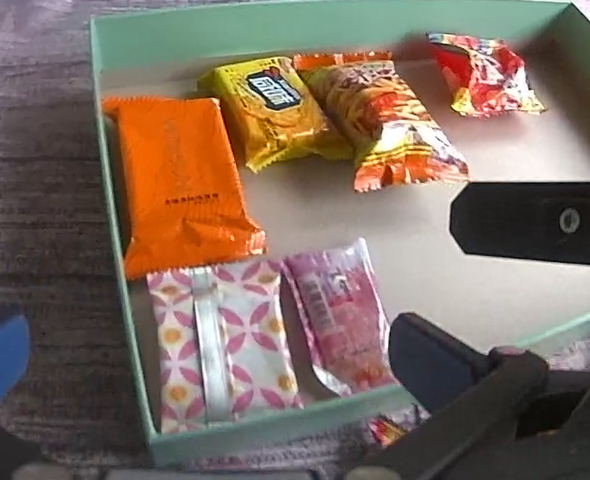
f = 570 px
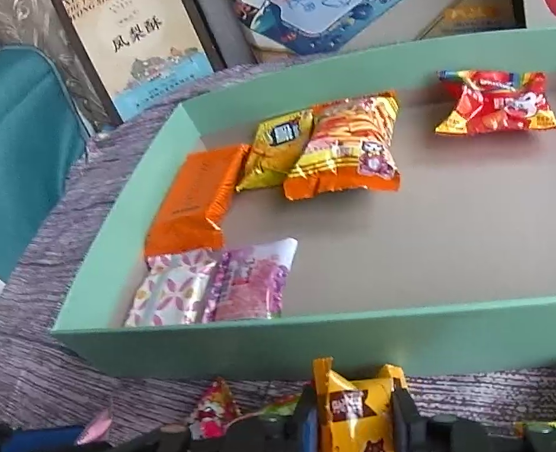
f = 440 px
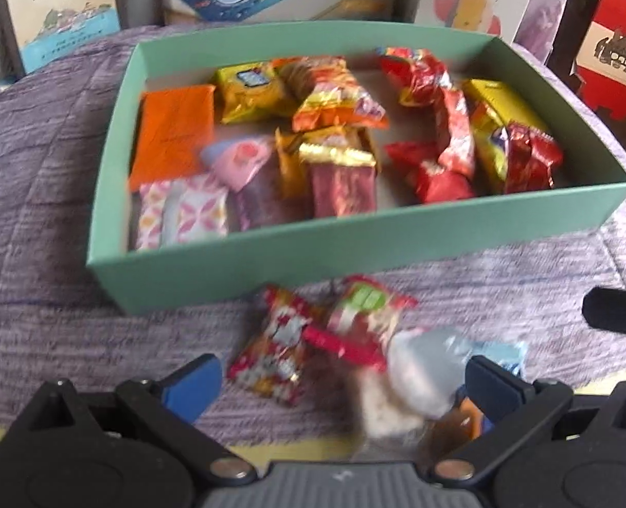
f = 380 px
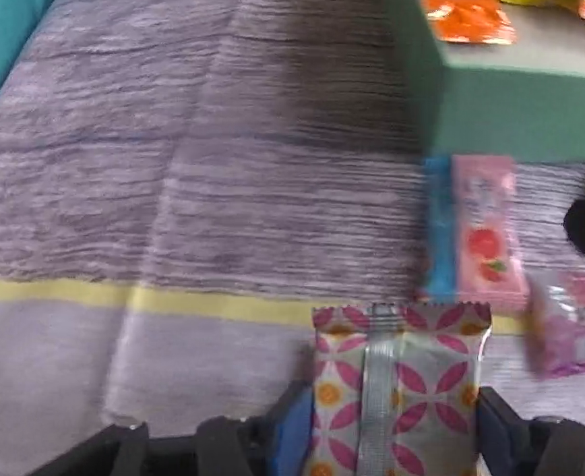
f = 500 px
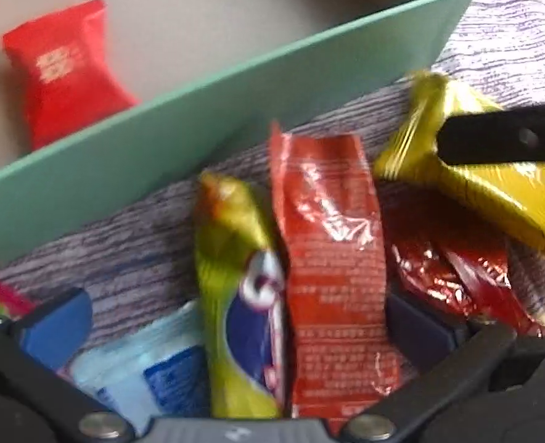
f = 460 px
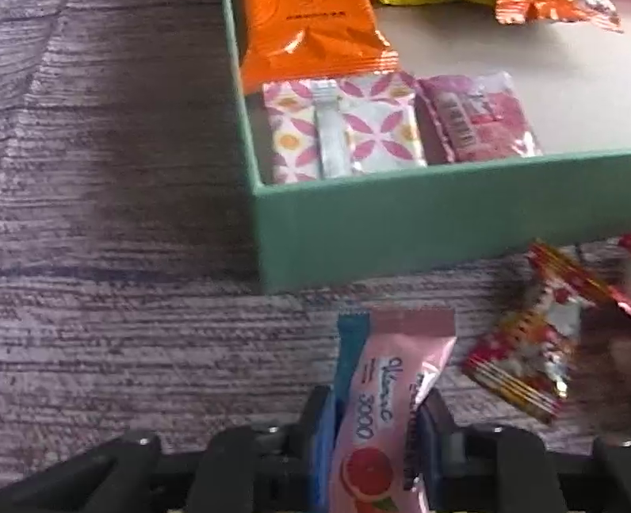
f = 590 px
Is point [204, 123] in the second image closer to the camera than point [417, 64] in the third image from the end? no
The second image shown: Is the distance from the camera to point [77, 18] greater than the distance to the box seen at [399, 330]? yes
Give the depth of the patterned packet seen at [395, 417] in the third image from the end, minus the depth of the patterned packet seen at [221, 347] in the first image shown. -114 millimetres
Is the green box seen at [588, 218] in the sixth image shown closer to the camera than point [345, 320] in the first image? yes
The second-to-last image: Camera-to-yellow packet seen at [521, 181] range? 161 millimetres
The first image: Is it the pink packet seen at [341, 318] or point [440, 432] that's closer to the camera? point [440, 432]
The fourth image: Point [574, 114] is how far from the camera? 194 millimetres
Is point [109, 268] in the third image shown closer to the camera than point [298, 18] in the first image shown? yes
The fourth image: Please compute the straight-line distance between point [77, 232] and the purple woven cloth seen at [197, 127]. 79 millimetres
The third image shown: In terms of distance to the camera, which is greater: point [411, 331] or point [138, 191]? point [138, 191]
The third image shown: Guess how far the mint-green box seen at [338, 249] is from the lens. 199 millimetres
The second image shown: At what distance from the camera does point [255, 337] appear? 182 millimetres
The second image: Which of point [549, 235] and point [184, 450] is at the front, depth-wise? point [184, 450]
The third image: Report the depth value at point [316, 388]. 189 millimetres
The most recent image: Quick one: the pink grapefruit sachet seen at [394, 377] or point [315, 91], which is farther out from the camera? point [315, 91]
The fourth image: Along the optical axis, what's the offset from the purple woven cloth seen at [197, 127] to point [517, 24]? 41 millimetres
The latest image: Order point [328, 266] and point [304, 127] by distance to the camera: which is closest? point [328, 266]
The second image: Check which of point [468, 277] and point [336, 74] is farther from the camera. point [336, 74]
